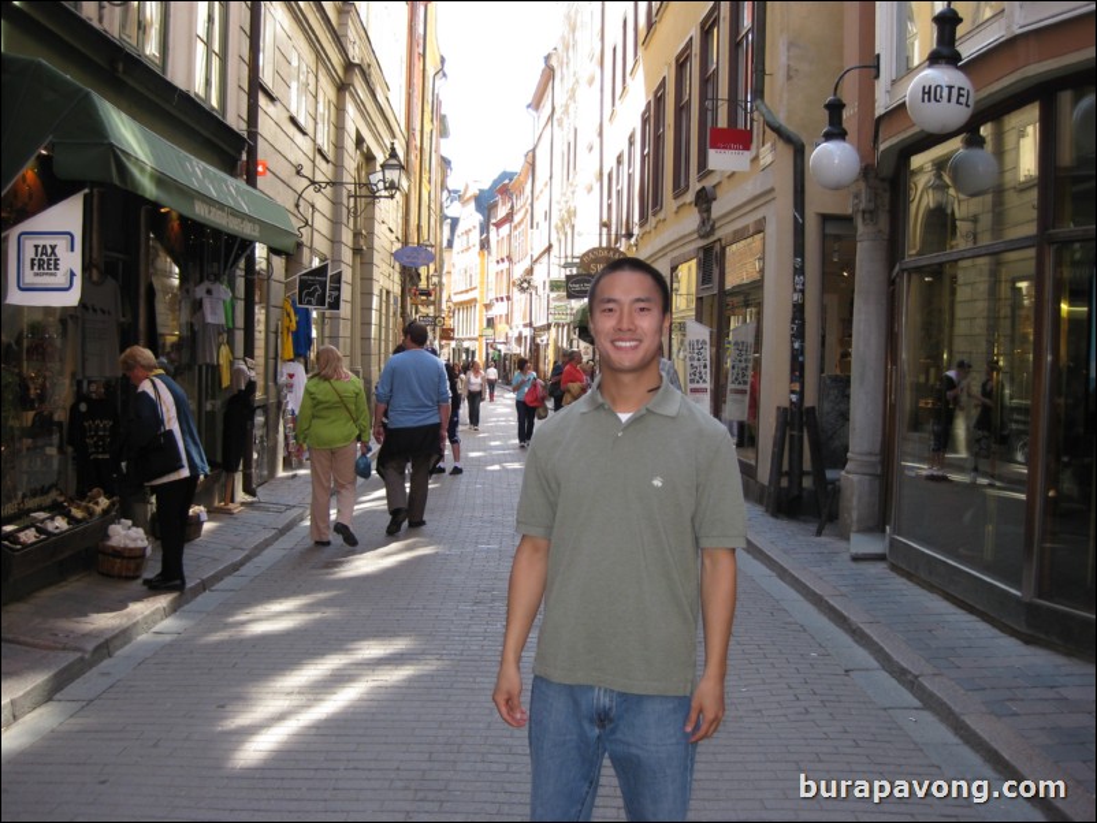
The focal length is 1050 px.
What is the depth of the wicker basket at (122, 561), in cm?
764.1
